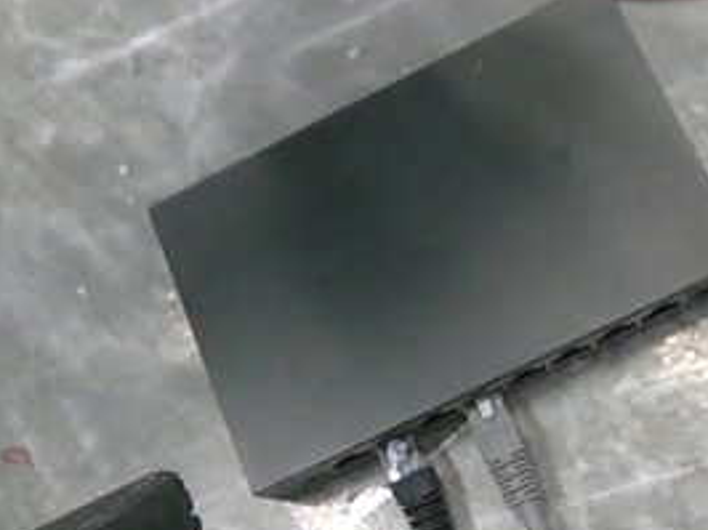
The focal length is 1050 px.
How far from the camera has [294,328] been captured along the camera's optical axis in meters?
0.319

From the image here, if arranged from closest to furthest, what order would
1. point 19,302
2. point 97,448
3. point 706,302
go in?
1. point 706,302
2. point 97,448
3. point 19,302

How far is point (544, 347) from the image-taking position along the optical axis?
29.3cm

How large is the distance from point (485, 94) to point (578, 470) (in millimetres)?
116

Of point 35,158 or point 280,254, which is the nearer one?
point 280,254

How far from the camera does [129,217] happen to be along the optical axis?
37.9 cm

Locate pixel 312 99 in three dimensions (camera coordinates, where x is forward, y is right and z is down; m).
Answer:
(0.368, -0.013, -0.055)

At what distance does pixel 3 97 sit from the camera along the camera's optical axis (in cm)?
41.0

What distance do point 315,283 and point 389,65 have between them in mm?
87

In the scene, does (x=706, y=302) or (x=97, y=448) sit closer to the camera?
(x=706, y=302)

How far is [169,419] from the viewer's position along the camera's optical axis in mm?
353

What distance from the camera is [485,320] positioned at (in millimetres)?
301

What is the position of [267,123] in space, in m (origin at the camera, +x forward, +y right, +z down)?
(0.371, -0.028, -0.047)

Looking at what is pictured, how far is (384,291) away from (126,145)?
124 mm

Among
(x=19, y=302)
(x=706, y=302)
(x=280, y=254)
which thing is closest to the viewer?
(x=706, y=302)

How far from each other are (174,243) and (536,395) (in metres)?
0.122

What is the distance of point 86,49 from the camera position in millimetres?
404

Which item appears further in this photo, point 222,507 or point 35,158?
point 35,158

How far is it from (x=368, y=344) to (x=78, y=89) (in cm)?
15.9

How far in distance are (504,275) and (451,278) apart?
1.6cm

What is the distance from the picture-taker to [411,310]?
1.015 ft

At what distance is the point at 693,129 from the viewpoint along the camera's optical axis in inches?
12.69

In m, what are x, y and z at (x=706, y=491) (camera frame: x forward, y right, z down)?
(0.290, 0.102, 0.066)
